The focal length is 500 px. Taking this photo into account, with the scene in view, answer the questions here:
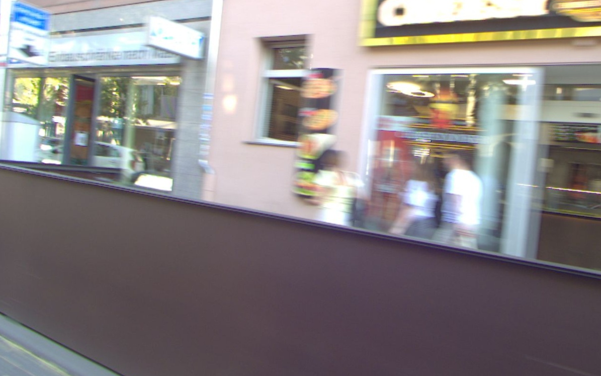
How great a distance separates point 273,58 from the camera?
9.28m

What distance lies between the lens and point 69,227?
3.87 meters

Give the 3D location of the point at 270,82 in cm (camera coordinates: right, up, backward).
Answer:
(-52, 183, -905)

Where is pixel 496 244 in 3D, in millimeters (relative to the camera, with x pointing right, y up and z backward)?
(2494, -697, -6095)

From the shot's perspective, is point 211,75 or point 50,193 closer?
point 50,193

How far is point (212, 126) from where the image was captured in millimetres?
9227

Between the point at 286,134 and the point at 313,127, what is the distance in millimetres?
2668

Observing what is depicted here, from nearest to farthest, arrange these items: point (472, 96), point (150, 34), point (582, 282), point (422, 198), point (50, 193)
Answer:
point (50, 193) → point (422, 198) → point (582, 282) → point (150, 34) → point (472, 96)

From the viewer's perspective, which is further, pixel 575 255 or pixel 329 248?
pixel 575 255

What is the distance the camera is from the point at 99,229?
3670 millimetres

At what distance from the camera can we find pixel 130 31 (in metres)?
10.8

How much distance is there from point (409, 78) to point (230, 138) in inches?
133

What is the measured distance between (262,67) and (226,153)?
1.59 metres

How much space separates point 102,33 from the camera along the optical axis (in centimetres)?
1146

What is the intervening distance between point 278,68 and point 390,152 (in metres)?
3.59

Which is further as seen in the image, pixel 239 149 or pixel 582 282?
pixel 239 149

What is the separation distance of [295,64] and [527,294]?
6.54m

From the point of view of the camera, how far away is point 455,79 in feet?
23.2

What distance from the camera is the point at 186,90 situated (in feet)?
31.7

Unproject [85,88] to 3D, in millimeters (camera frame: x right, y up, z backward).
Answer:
(-5971, 2694, -14677)

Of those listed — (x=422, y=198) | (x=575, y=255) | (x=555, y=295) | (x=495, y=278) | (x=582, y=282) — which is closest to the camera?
(x=422, y=198)

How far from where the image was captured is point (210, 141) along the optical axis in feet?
30.5

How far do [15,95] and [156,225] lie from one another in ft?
40.9
